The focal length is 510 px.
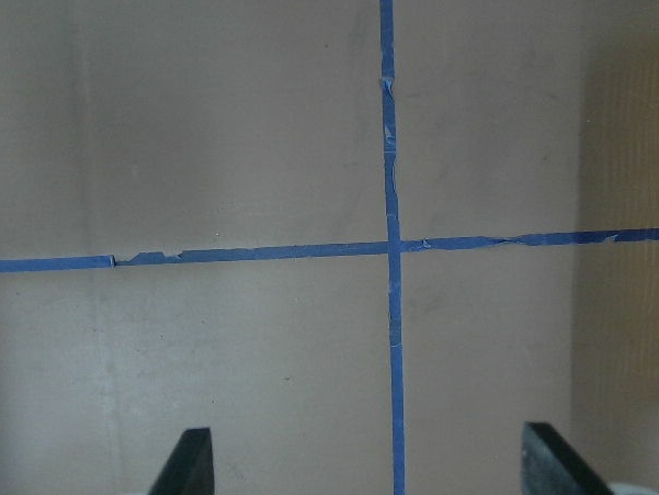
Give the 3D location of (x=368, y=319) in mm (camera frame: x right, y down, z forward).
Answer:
(33, 60, 423)

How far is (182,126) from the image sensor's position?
0.40 m

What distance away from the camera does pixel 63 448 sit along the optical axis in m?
0.44

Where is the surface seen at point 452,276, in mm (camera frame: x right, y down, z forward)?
(101, 24, 418)

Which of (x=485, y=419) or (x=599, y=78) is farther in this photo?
(x=485, y=419)

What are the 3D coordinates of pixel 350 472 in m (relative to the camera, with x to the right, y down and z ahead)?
(0.018, 0.196, 0.441)

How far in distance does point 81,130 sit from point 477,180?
12.53 inches

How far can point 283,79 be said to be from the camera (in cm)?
39.7

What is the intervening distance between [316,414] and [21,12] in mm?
399

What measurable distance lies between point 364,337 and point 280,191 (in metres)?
0.14

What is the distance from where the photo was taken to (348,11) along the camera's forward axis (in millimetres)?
389

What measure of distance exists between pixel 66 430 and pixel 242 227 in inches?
9.30

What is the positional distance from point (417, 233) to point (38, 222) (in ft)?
1.01

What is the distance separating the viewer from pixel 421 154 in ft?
1.33

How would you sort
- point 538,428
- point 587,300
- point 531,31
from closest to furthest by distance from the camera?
point 538,428, point 531,31, point 587,300

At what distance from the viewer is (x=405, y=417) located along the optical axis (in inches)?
17.09

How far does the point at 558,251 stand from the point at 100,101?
387 mm

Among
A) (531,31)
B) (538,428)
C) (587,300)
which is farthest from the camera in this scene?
(587,300)

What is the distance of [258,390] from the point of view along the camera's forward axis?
431 mm

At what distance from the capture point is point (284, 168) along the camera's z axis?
1.332 feet

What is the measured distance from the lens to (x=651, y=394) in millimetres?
431

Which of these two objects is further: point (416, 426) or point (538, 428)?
point (416, 426)
